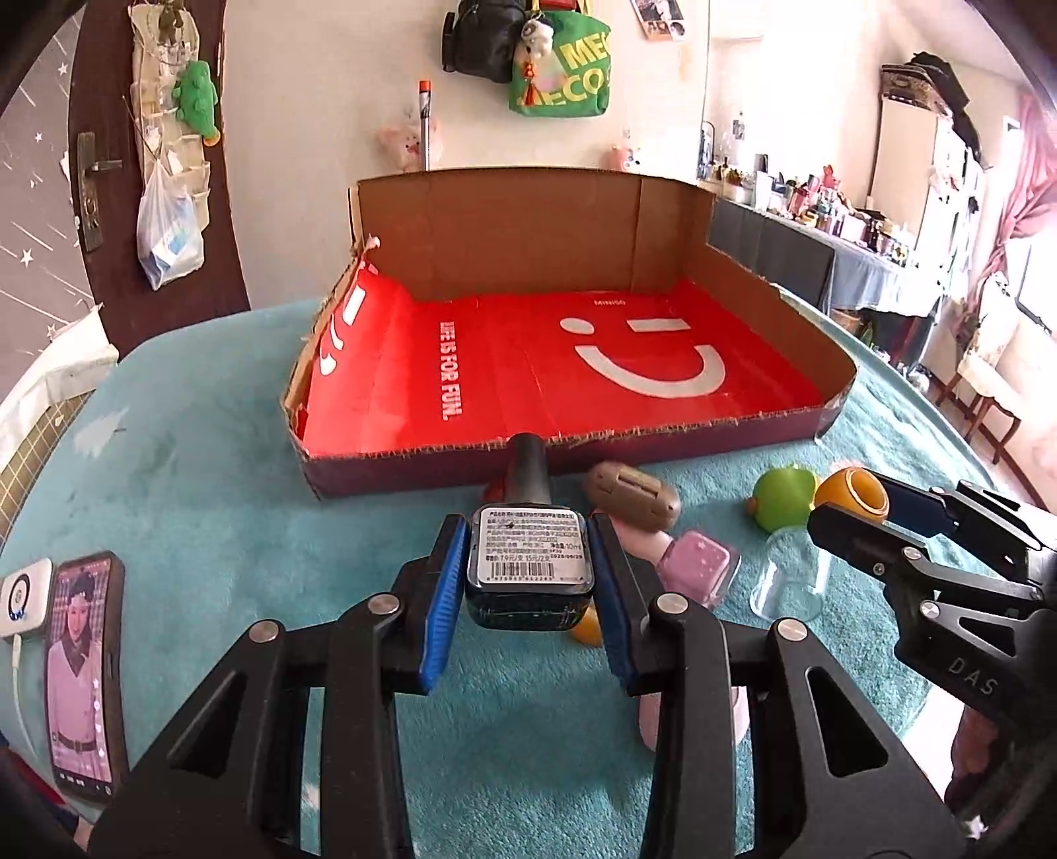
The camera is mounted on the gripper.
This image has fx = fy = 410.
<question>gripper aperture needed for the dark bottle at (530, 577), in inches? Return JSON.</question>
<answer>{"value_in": 1.3}</answer>
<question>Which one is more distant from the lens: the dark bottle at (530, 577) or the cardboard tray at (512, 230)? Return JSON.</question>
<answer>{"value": "cardboard tray"}</answer>
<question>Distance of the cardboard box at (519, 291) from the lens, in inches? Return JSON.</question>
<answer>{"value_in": 16.5}</answer>
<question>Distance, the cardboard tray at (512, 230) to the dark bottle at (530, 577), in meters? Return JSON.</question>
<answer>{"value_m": 0.359}</answer>
